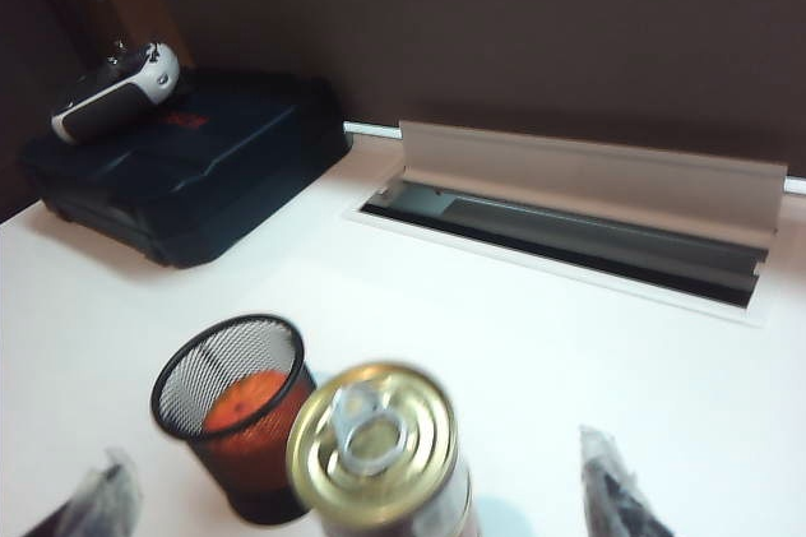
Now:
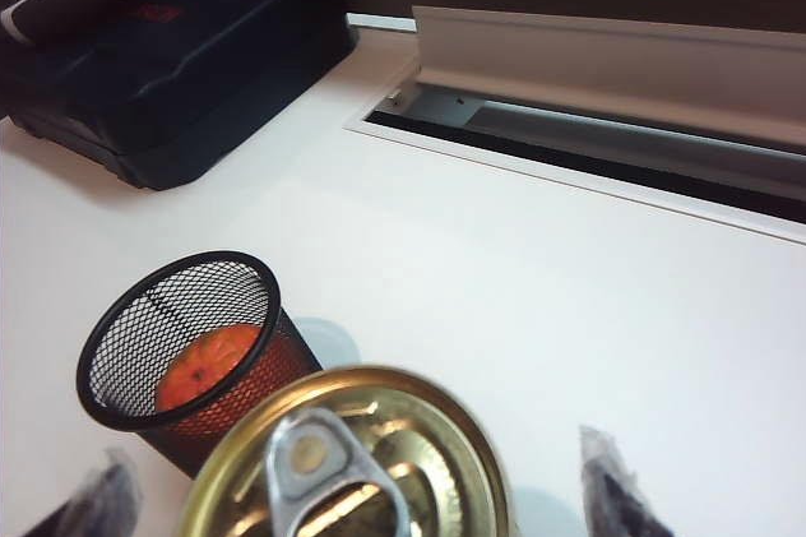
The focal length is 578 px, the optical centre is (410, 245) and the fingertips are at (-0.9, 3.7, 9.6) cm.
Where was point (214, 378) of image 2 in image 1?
[252, 408]
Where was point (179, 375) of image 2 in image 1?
[222, 408]
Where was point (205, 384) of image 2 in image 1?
[245, 413]
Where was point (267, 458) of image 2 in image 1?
[332, 407]
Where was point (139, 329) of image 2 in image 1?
[192, 373]
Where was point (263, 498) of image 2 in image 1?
[331, 427]
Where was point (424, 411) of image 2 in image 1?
[416, 385]
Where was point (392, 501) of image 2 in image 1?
[398, 424]
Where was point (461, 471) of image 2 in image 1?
[433, 414]
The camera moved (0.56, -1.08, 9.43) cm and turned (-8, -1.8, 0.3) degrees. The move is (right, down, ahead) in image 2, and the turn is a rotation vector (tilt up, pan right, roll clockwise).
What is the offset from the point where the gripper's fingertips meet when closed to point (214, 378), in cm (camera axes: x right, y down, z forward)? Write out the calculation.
In image 1: (252, 408)
Lens distortion: small
Corrected for the turn = (252, 408) rotated by (8, 1.8, -0.3) degrees = (276, 323)
Parallax in x = 276 - 214 = 62 px
Pixels from centre = 276 - 410 = -134 px
Depth = (focal length * move right - pixels from centre * move ahead) / parallax = (578 * 0.56 - (-134) * 9.43) / 62 = (323.68 - (-1263.62)) / 62 = 1587.3 / 62 = 25.6 cm
Right of the camera = (x - centre x) * depth / focal length = (214 - 410) * 25.6 / 578 = -8.7 cm
Down from the camera = (y - centre y) * depth / focal length = (378 - 245) * 25.6 / 578 = 5.9 cm
From the fingertips = (right, down, depth) - fingertips = (-8.7, 5.9, 25.6) - (-0.9, 3.7, 9.6) = (-7.8, 2.2, 16.0) cm
Between the fingers? no
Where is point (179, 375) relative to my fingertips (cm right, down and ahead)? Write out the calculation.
In image 1: (222, 408)
Lens distortion: small
Corrected for the turn = (222, 408) rotated by (8, 1.8, -0.3) degrees = (248, 323)
Parallax in x = 248 - 179 = 69 px
Pixels from centre = 248 - 410 = -162 px
Depth = (focal length * move right - pixels from centre * move ahead) / parallax = (578 * 0.56 - (-162) * 9.43) / 69 = (323.68 - (-1527.66)) / 69 = 1851.34 / 69 = 26.8 cm
Right of the camera = (x - centre x) * depth / focal length = (179 - 410) * 26.8 / 578 = -10.7 cm
Down from the camera = (y - centre y) * depth / focal length = (375 - 245) * 26.8 / 578 = 6.0 cm
From the fingertips = (right, down, depth) - fingertips = (-10.7, 6.0, 26.8) - (-0.9, 3.7, 9.6) = (-9.8, 2.3, 17.2) cm
Between the fingers? no
